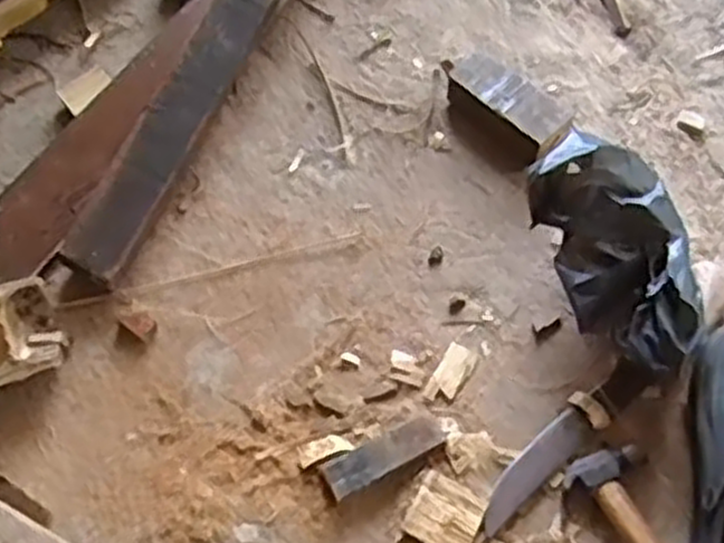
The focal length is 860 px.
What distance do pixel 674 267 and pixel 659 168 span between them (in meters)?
0.247

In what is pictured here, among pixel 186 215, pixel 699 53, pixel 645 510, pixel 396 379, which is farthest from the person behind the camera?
pixel 699 53

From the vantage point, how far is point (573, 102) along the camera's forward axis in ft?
3.086

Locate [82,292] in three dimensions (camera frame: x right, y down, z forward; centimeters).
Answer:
(-27.8, 2.1, 86.9)

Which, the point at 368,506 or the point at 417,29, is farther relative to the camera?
the point at 417,29

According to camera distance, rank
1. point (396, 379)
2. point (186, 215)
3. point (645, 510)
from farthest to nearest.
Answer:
point (186, 215), point (396, 379), point (645, 510)

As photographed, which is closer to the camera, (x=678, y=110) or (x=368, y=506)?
(x=368, y=506)

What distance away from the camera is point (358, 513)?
762mm

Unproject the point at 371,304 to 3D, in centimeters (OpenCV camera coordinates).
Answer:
(1.0, 3.3, 85.4)

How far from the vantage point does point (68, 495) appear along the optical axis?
787 millimetres

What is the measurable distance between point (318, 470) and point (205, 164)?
1.193 ft

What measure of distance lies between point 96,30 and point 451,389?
598 mm

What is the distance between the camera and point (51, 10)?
40.40 inches

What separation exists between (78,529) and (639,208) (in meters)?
0.572

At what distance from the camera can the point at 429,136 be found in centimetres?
93.2

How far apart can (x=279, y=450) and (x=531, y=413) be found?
0.766 ft

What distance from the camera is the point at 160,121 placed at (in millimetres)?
891

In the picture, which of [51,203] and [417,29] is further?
[417,29]

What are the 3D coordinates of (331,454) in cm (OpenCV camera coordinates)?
(-2.7, 16.4, 77.2)

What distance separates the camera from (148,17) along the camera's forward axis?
1020 mm

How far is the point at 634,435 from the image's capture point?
30.46 inches

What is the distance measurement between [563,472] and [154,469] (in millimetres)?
370

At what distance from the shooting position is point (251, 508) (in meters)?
0.766
